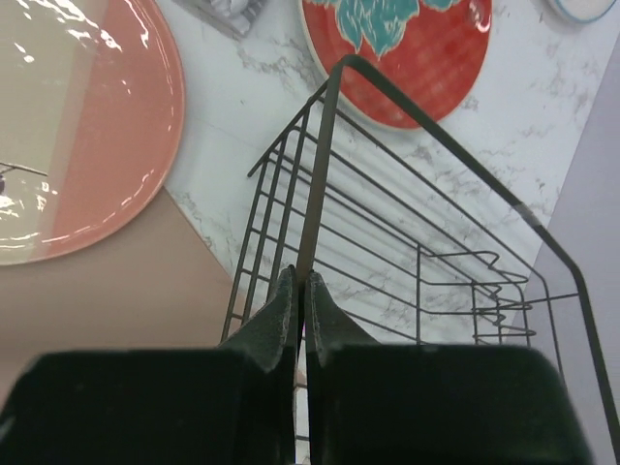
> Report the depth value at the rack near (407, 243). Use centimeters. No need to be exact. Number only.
40
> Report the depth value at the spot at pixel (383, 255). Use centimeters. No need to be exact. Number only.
39
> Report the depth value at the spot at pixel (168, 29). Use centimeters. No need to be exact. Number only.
25
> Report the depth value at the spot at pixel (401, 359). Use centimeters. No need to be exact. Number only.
3
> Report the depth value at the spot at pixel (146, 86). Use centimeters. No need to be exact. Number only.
25
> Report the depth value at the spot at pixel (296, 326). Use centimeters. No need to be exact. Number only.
10
